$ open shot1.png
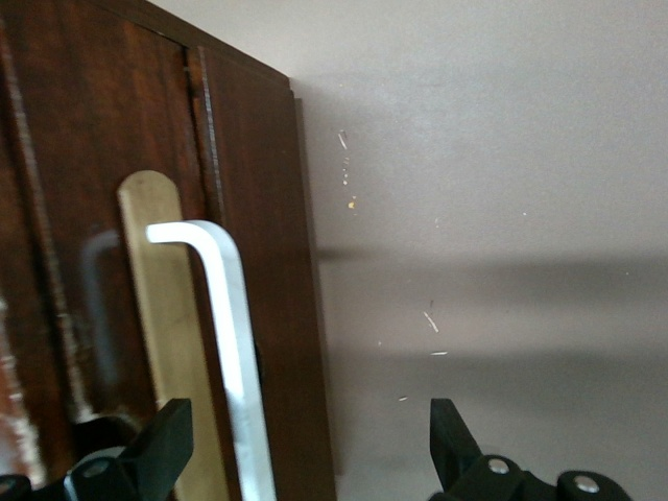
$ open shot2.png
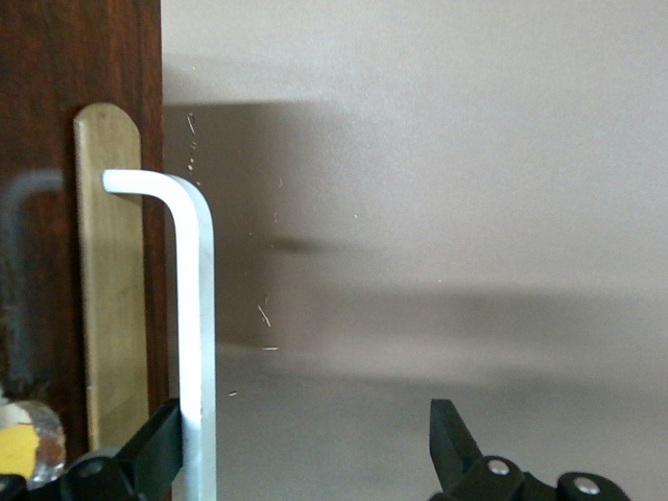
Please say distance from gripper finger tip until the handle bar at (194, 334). around 6.1 centimetres
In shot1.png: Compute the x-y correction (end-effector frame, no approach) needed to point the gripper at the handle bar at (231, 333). left 3.0 centimetres, then up 3.3 centimetres
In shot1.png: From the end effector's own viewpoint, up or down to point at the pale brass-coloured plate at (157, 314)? up
